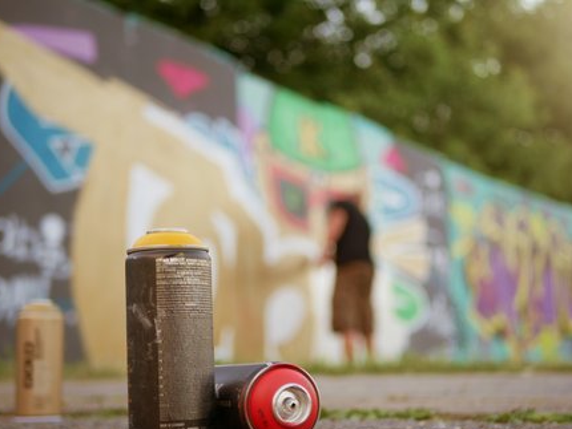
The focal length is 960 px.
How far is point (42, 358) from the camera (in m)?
1.302
